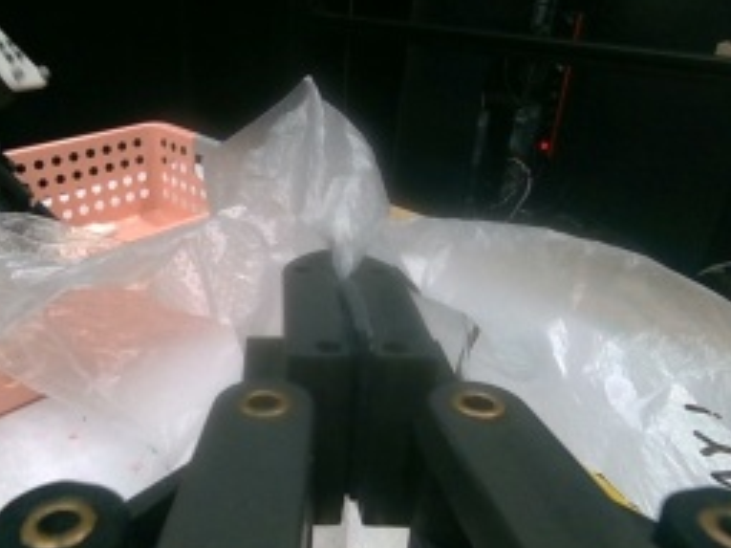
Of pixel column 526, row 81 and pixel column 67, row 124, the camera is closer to pixel column 67, row 124.
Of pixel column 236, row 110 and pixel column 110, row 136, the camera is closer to pixel column 110, row 136.
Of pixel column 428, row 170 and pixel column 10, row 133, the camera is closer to pixel column 10, row 133.
